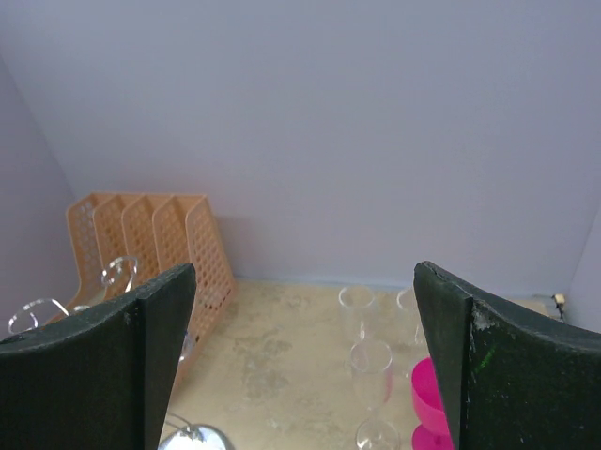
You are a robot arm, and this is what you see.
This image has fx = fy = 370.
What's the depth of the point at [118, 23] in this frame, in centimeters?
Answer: 69.7 cm.
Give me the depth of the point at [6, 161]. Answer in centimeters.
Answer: 81.5 cm.
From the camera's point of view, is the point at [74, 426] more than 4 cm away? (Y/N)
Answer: Y.
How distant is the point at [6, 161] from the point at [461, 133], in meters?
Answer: 0.962 m.
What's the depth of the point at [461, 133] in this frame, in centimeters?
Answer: 65.2 cm.
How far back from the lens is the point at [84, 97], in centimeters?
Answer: 80.9 cm.
